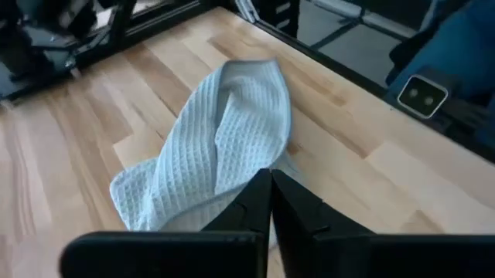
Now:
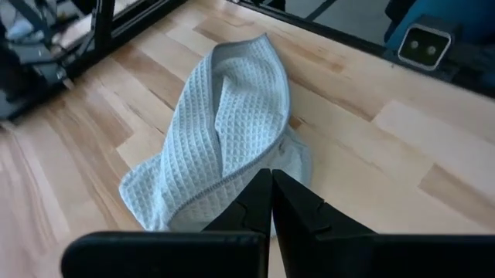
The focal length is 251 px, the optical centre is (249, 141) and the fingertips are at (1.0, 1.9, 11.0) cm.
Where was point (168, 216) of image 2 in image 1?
[156, 224]
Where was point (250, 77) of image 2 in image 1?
[255, 97]
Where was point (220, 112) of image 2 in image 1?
[222, 127]
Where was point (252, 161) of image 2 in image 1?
[246, 180]
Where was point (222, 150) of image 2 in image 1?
[218, 164]
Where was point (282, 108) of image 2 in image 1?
[282, 133]
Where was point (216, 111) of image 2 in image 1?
[217, 125]
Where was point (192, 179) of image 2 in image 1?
[185, 189]
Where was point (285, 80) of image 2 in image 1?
[288, 106]
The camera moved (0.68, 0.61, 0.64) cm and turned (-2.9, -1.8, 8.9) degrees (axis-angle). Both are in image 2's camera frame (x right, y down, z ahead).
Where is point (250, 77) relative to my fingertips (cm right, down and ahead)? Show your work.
Match in image 1: (255, 97)
Lens distortion: small
Corrected for the turn = (255, 97) rotated by (2.9, 1.8, -8.9) degrees = (255, 83)
Disparity in y = 83 − 77 = 6 px, too small to triangulate
Depth ≈ 33.3 cm
Right of the camera = (x − centre x) × depth ÷ focal length = (250 − 249) × 33.3 ÷ 251 = 0.1 cm
Down from the camera = (y − centre y) × depth ÷ focal length = (77 − 141) × 33.3 ÷ 251 = -8.5 cm
Offset = (right, down, depth) − fingertips = (0.1, -8.5, 33.3) − (1.0, 1.9, 11.0) = (-0.9, -10.4, 22.3) cm
Would the fingertips close on that exact spot? no
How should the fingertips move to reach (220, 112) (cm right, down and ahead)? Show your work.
Match in image 1: (222, 127)
Lens distortion: small
Corrected for the turn = (222, 127) rotated by (2.9, 1.8, -8.9) degrees = (227, 118)
Disparity in x = 227 − 220 = 7 px, too small to triangulate
Depth ≈ 27.9 cm
Right of the camera = (x − centre x) × depth ÷ focal length = (220 − 249) × 27.9 ÷ 251 = -3.2 cm
Down from the camera = (y − centre y) × depth ÷ focal length = (112 − 141) × 27.9 ÷ 251 = -3.2 cm
Offset = (right, down, depth) − fingertips = (-3.2, -3.2, 27.9) − (1.0, 1.9, 11.0) = (-4.2, -5.1, 16.9) cm
Would the fingertips close on that exact spot? no
